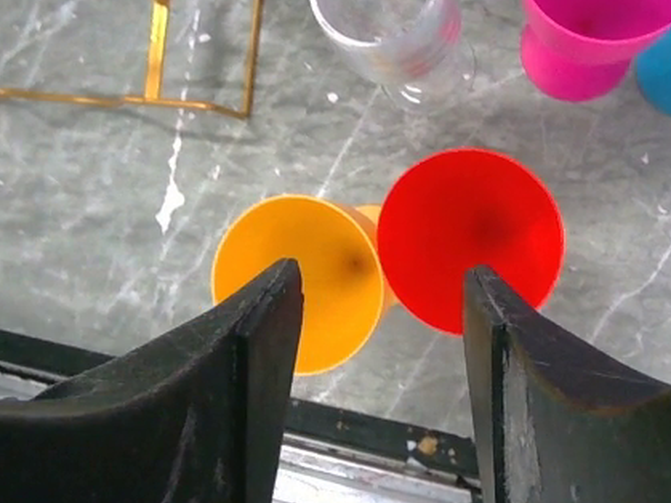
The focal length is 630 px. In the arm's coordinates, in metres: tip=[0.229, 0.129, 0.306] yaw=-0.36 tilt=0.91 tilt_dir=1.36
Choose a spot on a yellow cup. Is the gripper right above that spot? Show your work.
Yellow cup: pixel (314, 231)
Spot straight below the gripper: (468, 235)
Gap right in the image ≈ -0.084 m
Gap up in the image ≈ 0.002 m
Image right, in the arm's axes = (cos(yaw), sin(yaw)) = (cos(-0.36), sin(-0.36)) = (0.936, -0.352)
Image up, in the arm's axes = (-sin(yaw), cos(yaw)) = (0.352, 0.936)
Move = gap right × image right + gap up × image up = -0.084 × (0.936, -0.352) + 0.002 × (0.352, 0.936) = (-0.078, 0.031) m
Goal = tip + move = (0.229, 0.129) + (-0.078, 0.031) = (0.151, 0.160) m
Length of the move = √((-0.078)² + 0.031²) = 0.084 m
Lined up (within 0.02 m)? 0.084 ≥ 0.02, so no
